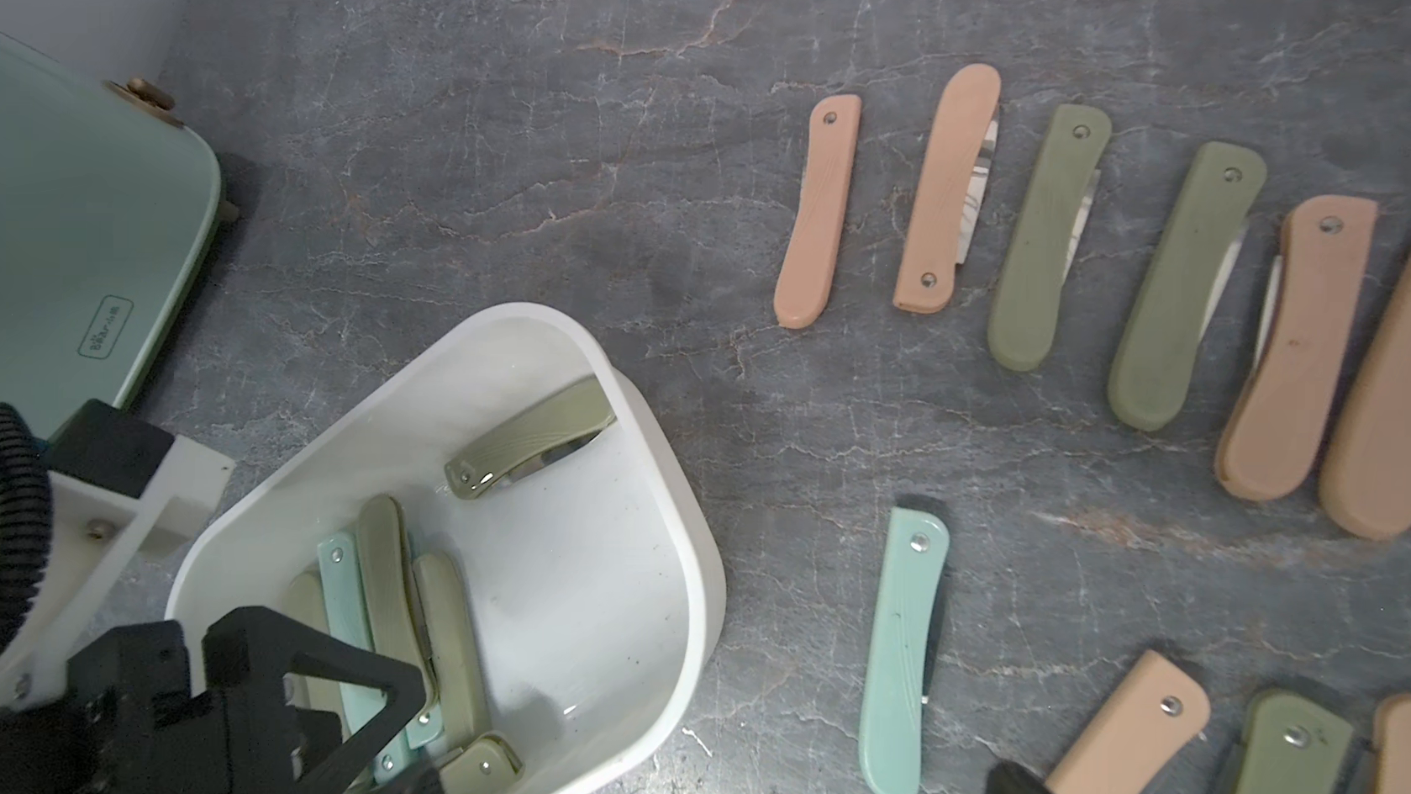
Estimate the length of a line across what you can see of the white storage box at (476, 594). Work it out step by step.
Actual span ~ 17.5 cm
Opposite edges: (335, 423), (622, 772)
Span in the image = sqrt((622 - 335)**2 + (772 - 423)**2) = 452 px
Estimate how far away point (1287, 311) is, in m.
0.187
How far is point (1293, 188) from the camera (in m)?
0.200
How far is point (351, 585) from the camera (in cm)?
27.9
